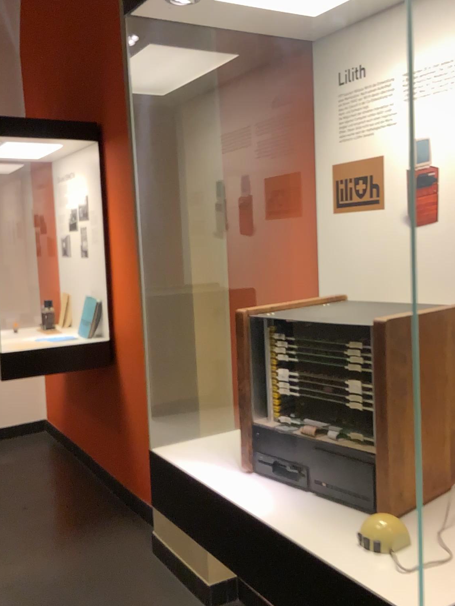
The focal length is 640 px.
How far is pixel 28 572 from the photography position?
2.85 metres

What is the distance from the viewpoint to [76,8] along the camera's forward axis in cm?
368

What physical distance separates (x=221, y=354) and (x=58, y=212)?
2175 millimetres

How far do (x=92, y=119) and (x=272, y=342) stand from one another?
2482 millimetres

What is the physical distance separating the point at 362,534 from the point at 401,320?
15.2 inches

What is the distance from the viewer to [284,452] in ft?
4.53

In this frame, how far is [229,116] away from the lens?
7.65 ft

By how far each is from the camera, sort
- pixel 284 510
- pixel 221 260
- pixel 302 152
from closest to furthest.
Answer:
pixel 284 510
pixel 302 152
pixel 221 260

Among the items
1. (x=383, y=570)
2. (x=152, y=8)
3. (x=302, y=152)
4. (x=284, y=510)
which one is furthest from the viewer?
(x=302, y=152)

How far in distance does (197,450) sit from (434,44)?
1.22 metres

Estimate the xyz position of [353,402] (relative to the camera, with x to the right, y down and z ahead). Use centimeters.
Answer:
(26, 20, 131)

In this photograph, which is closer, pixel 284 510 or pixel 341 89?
pixel 284 510

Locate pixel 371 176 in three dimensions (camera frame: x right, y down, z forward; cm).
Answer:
(38, -33, 169)

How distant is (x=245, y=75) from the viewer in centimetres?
224

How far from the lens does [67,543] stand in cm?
311

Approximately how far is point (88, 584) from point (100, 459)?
49.4 inches

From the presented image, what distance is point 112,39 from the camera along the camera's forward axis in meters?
3.17

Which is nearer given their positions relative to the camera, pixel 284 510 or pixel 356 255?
pixel 284 510

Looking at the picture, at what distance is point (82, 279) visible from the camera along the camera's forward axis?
12.9 ft

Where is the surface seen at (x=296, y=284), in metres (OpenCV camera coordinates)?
(0.21, -0.06, 2.00)

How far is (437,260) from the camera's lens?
1.52 metres

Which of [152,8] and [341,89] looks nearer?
[152,8]

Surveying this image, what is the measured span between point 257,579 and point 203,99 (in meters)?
1.74
